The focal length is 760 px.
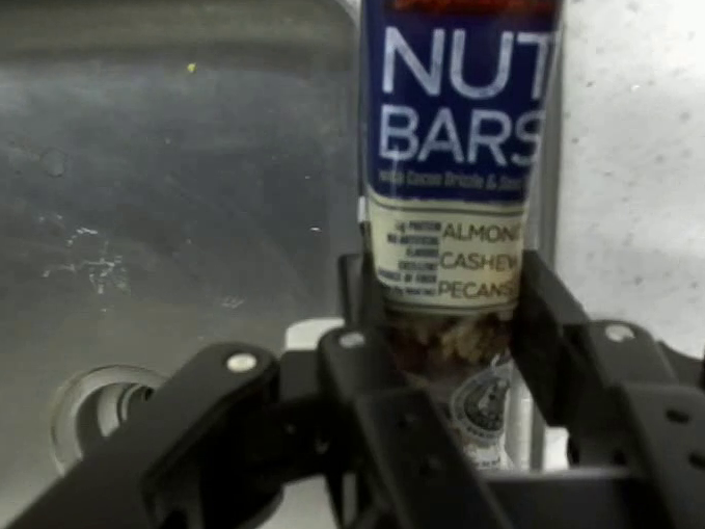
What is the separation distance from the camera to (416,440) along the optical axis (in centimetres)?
9.8

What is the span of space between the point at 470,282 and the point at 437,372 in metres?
0.021

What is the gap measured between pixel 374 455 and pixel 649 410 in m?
0.038

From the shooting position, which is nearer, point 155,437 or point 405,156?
point 155,437

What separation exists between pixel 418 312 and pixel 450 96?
45 mm

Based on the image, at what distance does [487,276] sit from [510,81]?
39 millimetres

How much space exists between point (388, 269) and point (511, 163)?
0.106 feet

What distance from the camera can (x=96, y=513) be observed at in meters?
0.090

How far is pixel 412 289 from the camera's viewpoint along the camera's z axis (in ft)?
0.519

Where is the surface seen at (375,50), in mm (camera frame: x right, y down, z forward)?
(4, -40, 141)

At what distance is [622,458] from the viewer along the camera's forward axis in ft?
0.348

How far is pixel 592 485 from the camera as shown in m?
0.100

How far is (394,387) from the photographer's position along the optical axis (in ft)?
0.376

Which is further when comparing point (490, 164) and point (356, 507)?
point (490, 164)

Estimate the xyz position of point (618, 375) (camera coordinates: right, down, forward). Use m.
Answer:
(0.041, 0.017, 0.121)

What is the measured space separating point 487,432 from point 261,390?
0.239ft

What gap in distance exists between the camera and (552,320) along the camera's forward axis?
0.145 m

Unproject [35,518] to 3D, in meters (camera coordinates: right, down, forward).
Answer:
(-0.037, 0.030, 0.089)

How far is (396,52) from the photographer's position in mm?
139

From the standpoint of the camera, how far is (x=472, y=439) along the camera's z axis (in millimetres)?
172
